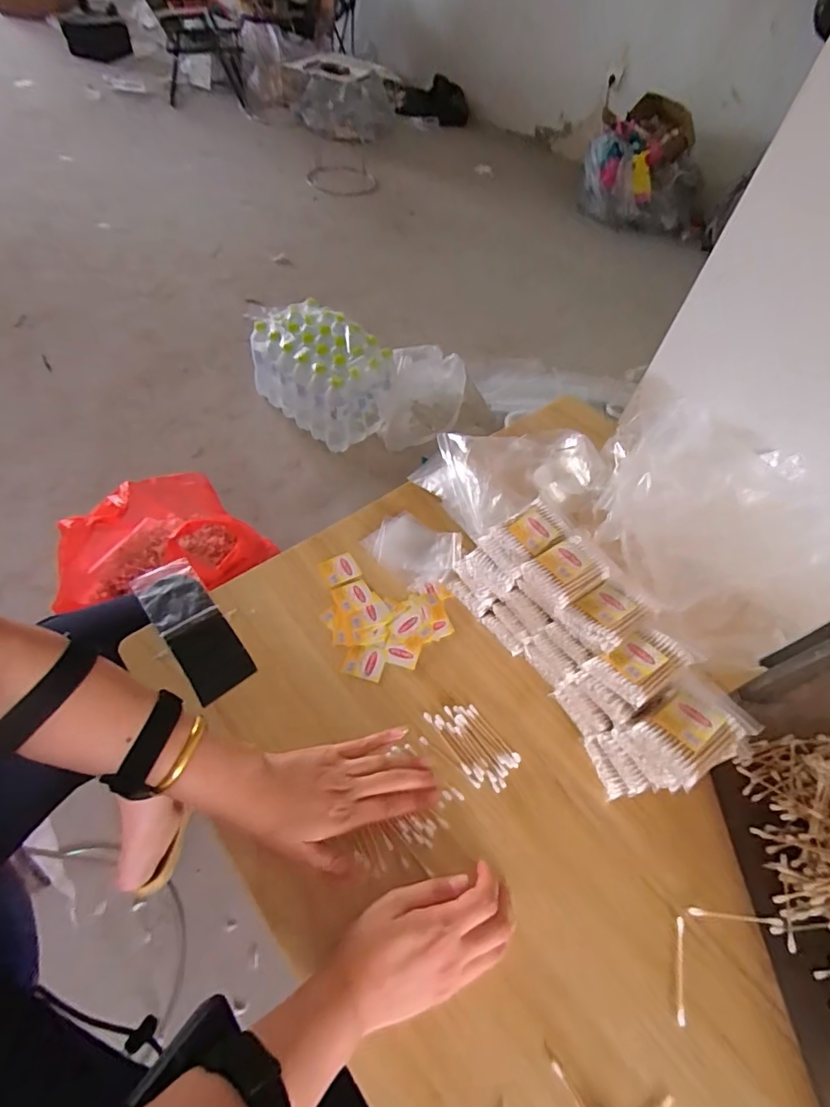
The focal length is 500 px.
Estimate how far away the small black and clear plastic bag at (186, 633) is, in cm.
56.6
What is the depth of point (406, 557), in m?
0.636
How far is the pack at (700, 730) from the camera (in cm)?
42.4
